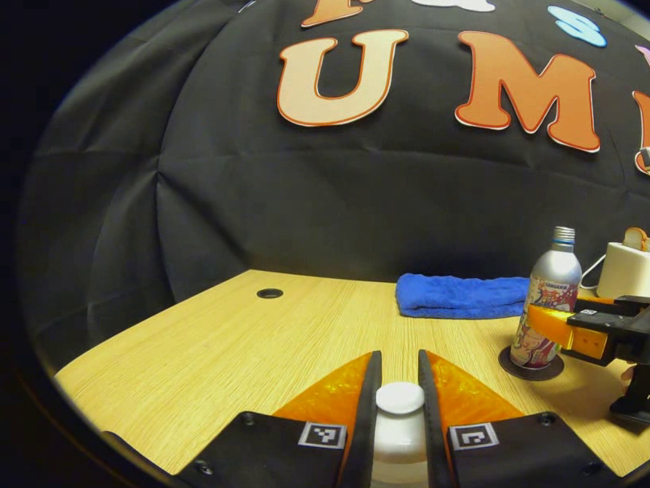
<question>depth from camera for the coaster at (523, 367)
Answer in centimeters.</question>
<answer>21 cm</answer>
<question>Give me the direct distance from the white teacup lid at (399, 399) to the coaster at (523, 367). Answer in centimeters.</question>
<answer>26 cm</answer>
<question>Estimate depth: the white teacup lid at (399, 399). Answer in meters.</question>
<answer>0.09 m</answer>
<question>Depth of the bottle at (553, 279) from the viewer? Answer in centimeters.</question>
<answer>19 cm</answer>
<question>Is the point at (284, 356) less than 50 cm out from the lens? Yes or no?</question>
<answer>yes</answer>
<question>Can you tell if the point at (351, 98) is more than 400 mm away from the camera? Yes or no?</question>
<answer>yes</answer>
